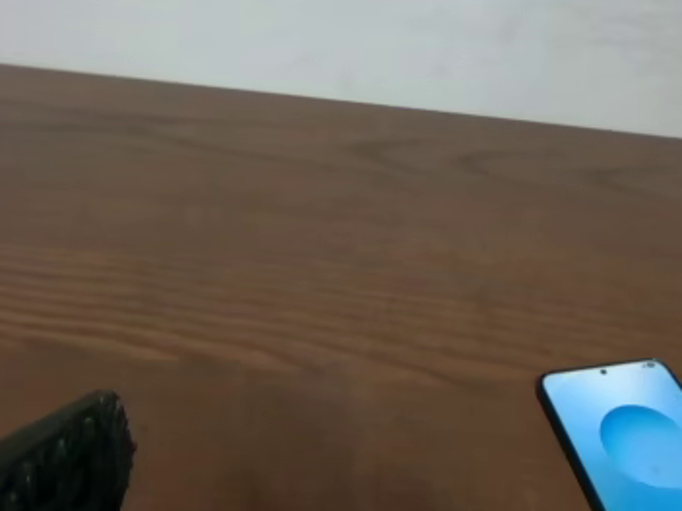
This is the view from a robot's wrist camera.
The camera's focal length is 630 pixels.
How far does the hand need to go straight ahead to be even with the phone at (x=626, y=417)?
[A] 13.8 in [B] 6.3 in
B
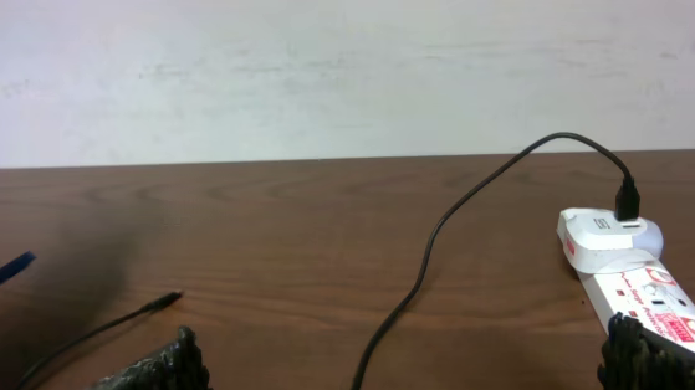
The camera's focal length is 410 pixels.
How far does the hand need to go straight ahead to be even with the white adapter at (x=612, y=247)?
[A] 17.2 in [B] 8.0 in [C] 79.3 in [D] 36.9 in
B
